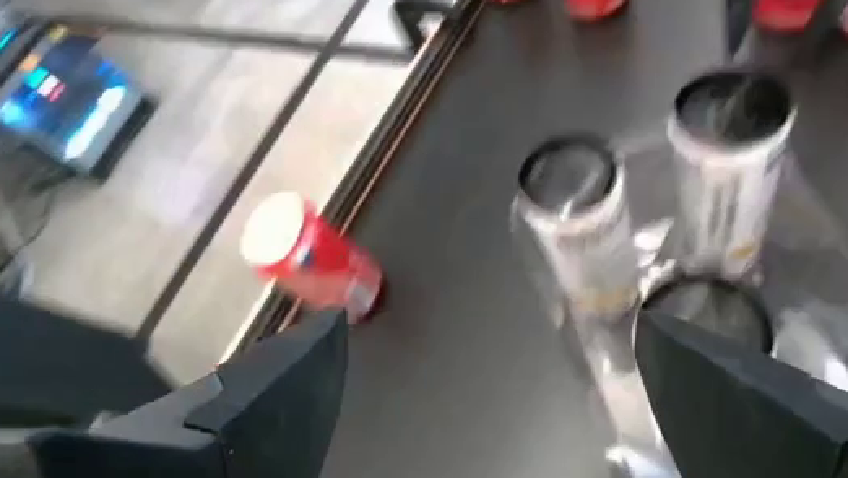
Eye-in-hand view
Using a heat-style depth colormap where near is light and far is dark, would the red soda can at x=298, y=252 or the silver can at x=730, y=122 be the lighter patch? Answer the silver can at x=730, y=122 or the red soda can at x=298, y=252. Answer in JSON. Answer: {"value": "the silver can"}
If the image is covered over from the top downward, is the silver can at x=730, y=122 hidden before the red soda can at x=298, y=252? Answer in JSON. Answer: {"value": "yes"}
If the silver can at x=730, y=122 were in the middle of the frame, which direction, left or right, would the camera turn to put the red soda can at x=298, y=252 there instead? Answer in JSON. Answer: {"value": "left"}
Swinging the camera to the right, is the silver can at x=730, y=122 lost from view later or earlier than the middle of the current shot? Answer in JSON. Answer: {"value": "later"}
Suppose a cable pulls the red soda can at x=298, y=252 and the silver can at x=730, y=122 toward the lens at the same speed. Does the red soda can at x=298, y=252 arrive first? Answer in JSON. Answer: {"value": "no"}
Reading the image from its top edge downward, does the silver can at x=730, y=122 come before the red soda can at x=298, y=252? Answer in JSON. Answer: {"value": "yes"}
